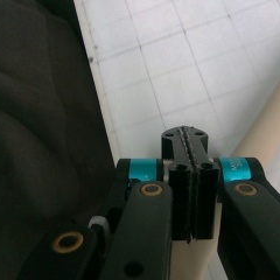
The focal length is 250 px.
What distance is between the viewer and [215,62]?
0.394 ft

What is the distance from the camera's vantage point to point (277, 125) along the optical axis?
9.3 centimetres

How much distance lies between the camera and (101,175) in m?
0.174

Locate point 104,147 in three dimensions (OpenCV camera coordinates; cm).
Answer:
(-2.4, 0.5, 17.4)

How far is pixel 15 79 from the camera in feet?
0.598

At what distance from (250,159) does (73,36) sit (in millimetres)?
178

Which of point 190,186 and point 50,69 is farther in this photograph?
point 50,69

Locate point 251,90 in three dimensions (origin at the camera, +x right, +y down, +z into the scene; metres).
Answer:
(0.051, -0.023, 0.113)

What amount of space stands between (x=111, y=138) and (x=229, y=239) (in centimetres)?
7.3

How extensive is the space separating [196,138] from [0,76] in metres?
0.155

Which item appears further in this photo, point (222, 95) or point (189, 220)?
point (222, 95)

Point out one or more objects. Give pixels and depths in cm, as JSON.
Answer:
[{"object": "white gridded bench", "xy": [160, 64], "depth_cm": 12.6}]

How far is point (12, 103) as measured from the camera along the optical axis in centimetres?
17.6

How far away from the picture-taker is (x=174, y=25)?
12.9cm

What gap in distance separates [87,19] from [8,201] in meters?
0.115

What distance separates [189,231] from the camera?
0.254 ft

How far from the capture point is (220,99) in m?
0.116

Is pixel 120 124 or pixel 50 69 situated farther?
pixel 50 69
